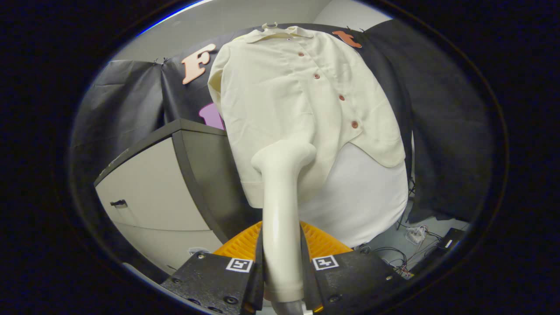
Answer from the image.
What's the depth to the white padded board located at (362, 197)?
A. 278 millimeters B. 537 millimeters
A. 278 millimeters

What's the depth of the spot at (346, 216) in this frame?
A. 279 millimeters B. 600 millimeters
A. 279 millimeters

Distance of the cream garment steamer located at (280, 210) from the lens?
A. 120 millimeters B. 68 millimeters
A. 120 millimeters

